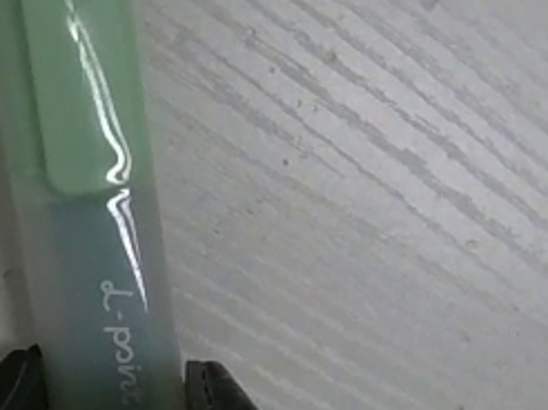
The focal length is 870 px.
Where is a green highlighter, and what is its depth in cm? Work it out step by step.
Position in the image: (79, 134)
Opposite edges: (20, 268), (164, 248)
Apparent span = √((164 - 20)² + (268 - 248)²) = 145 px
Real span ≈ 2.4 cm
Depth = focal length · real span / apparent span = 870 · 2.4 / 145 = 14.4 cm
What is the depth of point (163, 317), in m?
0.147
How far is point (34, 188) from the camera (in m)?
0.138
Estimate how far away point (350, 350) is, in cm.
16.1
